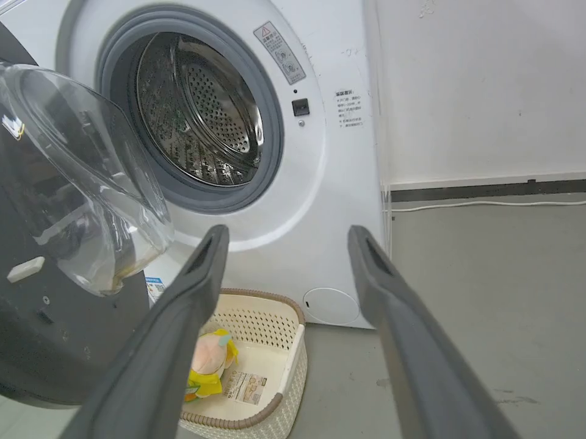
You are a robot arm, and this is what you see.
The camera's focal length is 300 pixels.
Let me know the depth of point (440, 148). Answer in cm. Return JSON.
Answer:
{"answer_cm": 90.7}
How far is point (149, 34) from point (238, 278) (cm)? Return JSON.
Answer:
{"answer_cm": 45.2}
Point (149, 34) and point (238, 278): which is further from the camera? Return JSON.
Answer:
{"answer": "point (238, 278)"}
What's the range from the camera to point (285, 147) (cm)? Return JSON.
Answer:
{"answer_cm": 47.8}
